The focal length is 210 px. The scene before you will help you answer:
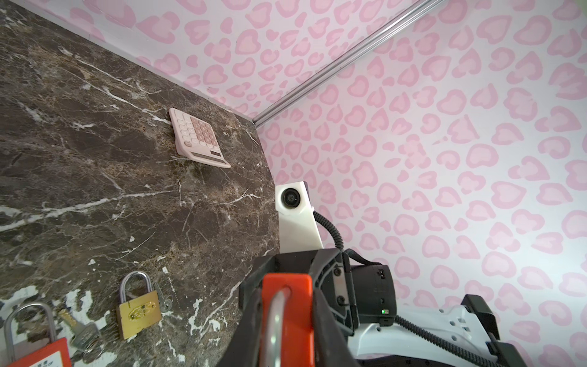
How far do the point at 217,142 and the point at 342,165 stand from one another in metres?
0.448

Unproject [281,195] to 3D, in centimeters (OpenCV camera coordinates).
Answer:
(-0.5, 1.3, 23.1)

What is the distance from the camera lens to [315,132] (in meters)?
0.799

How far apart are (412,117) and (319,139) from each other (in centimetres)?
31.0

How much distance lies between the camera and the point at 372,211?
2.344 feet

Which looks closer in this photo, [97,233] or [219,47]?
[97,233]

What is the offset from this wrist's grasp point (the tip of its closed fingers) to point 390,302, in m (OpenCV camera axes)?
(0.122, 0.078, 0.144)

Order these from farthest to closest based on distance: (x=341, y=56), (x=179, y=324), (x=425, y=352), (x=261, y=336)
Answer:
(x=341, y=56), (x=179, y=324), (x=425, y=352), (x=261, y=336)

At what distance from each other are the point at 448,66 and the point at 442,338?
0.693m

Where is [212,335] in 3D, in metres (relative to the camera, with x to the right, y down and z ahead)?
(-0.128, 0.249, 0.359)

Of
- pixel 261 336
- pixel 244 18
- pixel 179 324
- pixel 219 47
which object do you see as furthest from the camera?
pixel 219 47

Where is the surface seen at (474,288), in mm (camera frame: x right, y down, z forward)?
(548, 285, 595)

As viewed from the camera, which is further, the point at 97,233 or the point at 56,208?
the point at 97,233

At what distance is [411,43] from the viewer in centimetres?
65.8

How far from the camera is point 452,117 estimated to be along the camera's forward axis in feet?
2.029

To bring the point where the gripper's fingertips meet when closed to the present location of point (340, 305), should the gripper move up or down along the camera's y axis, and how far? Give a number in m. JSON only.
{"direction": "down", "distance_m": 0.046}

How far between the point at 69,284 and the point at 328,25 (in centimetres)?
74.1

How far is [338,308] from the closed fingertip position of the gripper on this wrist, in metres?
0.098

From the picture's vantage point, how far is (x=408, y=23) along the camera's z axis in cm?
65.3

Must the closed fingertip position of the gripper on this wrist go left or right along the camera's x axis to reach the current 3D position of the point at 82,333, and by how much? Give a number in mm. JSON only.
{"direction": "left", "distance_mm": 228}

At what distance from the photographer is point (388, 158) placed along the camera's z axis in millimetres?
693

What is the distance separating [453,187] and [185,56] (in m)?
0.823

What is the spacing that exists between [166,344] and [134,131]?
0.336 m

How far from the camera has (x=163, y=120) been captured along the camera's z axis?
1.465 feet

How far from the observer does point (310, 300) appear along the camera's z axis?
0.267 ft

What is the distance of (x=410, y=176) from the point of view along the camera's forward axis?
26.24 inches

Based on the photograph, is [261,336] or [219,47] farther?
[219,47]
